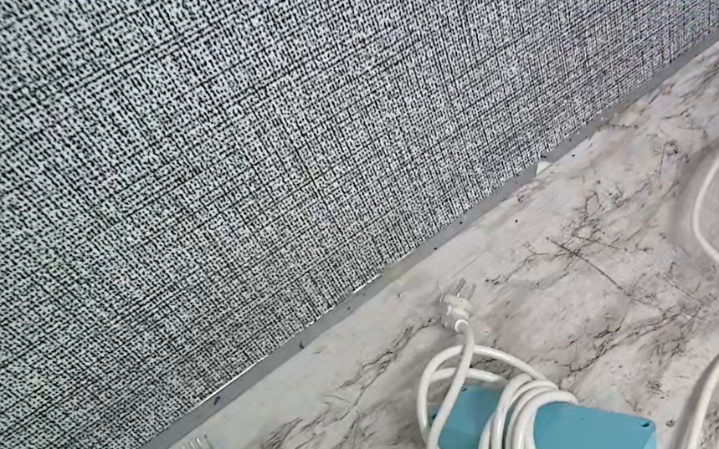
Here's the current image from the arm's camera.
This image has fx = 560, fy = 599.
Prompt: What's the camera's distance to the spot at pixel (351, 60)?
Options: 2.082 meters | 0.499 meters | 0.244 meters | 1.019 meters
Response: 0.499 meters

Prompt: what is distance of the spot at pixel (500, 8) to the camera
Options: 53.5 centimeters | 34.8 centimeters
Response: 53.5 centimeters

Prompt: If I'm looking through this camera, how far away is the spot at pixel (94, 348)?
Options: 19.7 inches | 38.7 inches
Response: 19.7 inches

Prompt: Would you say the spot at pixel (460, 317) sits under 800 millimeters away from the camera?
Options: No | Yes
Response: Yes

